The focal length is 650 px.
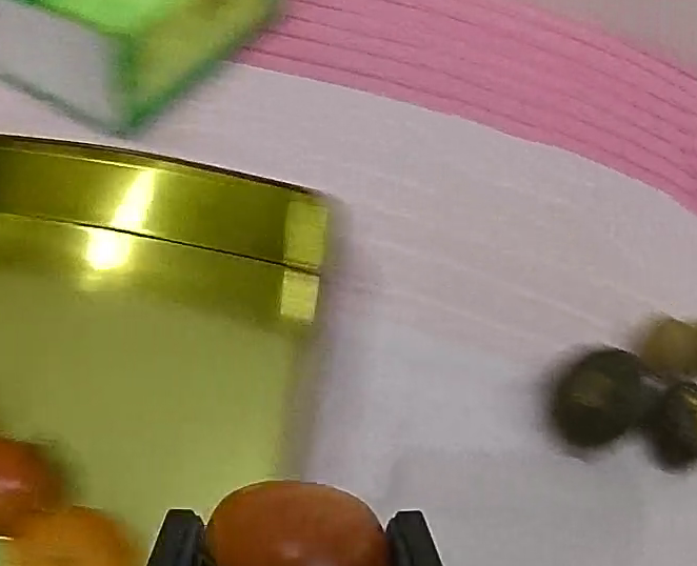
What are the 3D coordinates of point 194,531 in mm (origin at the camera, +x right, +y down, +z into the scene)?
(-26, 42, 103)

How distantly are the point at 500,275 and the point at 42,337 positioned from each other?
0.618 feet

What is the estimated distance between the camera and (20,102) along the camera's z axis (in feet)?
0.948

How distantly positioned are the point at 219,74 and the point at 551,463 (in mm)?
244

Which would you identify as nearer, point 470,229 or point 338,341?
point 338,341

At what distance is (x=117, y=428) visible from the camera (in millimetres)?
209

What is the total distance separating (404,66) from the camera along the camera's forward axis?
0.348 m

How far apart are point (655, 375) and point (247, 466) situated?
0.175 m

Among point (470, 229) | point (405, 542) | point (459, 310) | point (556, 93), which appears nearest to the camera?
point (405, 542)

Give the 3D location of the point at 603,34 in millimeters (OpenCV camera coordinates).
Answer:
(180, -179, 410)

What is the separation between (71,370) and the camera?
217mm

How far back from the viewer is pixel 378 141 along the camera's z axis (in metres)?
0.309

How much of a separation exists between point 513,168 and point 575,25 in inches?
6.75

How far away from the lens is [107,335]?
0.745ft

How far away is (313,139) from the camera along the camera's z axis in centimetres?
30.3

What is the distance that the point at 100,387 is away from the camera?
0.216 m

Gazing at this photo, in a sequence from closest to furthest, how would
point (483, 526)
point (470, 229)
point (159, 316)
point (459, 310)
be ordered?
point (483, 526), point (159, 316), point (459, 310), point (470, 229)

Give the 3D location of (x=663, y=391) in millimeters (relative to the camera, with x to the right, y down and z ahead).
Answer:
(129, 41, 240)

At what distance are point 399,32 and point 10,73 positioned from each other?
0.219 m

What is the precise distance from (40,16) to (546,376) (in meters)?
0.266

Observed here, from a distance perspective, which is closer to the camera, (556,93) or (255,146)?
(255,146)

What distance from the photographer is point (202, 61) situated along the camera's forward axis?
0.306 metres

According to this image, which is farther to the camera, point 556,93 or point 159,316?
point 556,93
